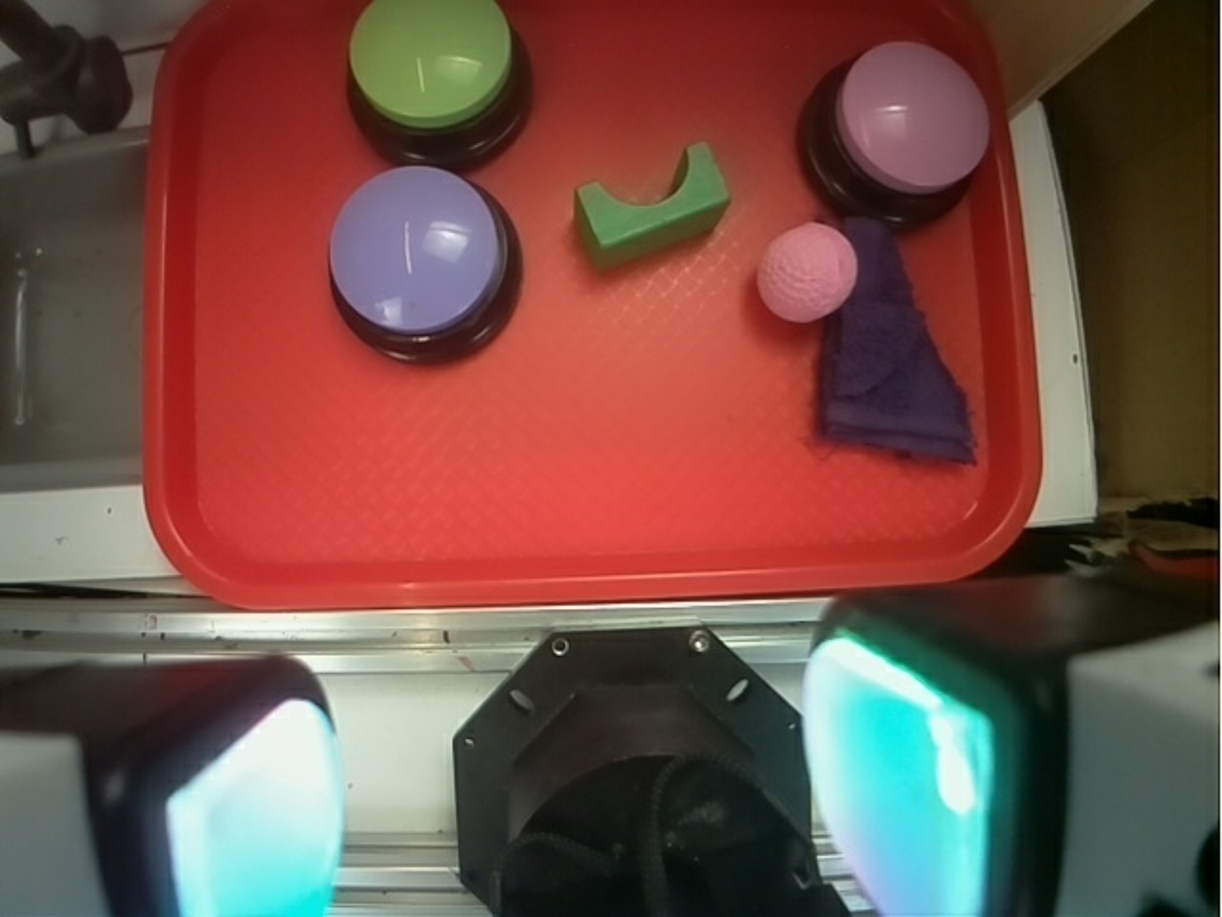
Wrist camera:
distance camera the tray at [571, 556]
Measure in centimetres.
About 29cm from the camera.
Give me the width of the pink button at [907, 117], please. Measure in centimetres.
Probably around 7cm.
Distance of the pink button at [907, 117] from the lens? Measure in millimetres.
261mm from the camera.
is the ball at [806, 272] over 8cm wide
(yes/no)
No
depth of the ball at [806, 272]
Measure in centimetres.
About 26cm.
